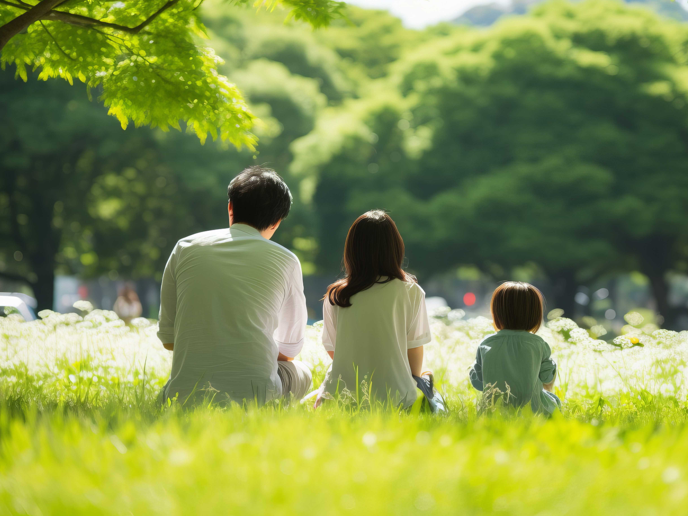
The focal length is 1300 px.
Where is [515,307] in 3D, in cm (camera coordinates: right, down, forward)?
(113, 32, 856)

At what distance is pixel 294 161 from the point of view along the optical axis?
183 feet

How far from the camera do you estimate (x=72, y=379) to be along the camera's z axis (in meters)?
10.7

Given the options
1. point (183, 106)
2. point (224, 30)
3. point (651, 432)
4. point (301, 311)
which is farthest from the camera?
point (224, 30)

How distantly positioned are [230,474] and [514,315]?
518 centimetres

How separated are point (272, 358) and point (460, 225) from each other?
143ft

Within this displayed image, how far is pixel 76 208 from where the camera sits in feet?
160

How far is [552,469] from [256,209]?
14.3 ft

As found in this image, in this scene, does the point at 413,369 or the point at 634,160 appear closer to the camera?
the point at 413,369

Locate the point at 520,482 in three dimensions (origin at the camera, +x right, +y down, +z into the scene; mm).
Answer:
(501, 638, 3689)

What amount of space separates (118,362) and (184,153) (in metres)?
37.2

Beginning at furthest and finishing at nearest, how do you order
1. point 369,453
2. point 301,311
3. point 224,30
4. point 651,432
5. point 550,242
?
1. point 224,30
2. point 550,242
3. point 301,311
4. point 651,432
5. point 369,453

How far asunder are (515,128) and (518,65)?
2.75 m

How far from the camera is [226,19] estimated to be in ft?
228

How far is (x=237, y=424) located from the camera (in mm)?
4906

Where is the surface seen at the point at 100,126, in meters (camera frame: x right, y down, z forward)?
(-8.17, -4.42, 43.72)

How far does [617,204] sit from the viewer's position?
157 feet

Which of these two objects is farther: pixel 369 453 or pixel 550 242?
pixel 550 242

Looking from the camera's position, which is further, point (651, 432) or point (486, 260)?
point (486, 260)

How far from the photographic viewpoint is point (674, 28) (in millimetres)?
55212

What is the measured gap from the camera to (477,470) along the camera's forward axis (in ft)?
12.5

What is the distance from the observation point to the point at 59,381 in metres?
10.7

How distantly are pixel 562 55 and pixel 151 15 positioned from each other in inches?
1749
